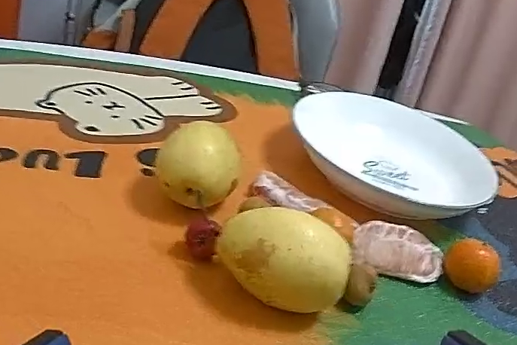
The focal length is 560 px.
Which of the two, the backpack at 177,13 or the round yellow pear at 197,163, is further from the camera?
backpack
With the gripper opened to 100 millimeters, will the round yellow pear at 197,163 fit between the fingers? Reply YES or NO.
YES
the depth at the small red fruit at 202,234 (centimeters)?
36.1
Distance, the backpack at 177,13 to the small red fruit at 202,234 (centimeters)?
61.0
